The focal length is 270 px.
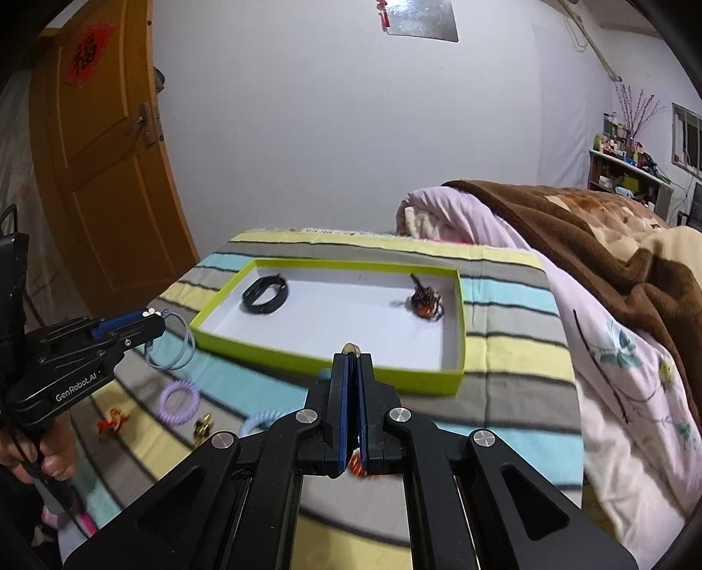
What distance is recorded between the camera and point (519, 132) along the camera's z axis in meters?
1.148

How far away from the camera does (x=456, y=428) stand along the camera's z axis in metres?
0.179

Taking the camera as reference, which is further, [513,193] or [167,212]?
[167,212]

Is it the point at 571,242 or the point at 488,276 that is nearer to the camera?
the point at 488,276

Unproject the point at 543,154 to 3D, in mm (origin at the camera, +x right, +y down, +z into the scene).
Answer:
(1263, -907, 1238)

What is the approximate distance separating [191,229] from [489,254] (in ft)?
4.647

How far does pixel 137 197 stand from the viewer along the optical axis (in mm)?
802

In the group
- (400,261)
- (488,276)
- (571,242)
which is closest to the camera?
(488,276)

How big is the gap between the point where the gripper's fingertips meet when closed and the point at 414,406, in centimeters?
10.4

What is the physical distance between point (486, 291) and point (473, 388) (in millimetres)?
144

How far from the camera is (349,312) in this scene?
0.994ft

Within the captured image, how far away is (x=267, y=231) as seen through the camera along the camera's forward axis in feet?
1.746

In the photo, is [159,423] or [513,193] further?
[513,193]

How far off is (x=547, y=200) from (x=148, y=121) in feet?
4.279

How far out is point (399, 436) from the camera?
0.221 ft

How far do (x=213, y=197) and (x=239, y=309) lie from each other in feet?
3.728

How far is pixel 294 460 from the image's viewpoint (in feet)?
0.183

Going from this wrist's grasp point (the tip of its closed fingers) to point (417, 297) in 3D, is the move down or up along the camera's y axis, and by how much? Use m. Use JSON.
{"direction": "up", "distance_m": 0.033}

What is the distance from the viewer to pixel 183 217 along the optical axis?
901 millimetres

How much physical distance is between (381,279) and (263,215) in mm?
1130

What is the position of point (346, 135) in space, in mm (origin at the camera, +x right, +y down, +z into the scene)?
(-12, -746, 1110)

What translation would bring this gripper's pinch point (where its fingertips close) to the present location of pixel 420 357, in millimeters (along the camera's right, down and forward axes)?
(65, 22, 110)

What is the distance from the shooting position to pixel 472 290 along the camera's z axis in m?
0.309

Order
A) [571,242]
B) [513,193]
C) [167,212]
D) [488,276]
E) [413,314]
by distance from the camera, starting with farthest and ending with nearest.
[167,212] → [513,193] → [571,242] → [488,276] → [413,314]

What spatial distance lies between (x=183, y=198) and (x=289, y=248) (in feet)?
3.649

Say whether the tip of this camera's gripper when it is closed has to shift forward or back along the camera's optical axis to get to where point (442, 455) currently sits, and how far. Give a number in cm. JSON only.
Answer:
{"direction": "back", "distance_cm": 7.4}

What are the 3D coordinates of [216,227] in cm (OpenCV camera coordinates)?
(-69.9, -35.3, 127.8)
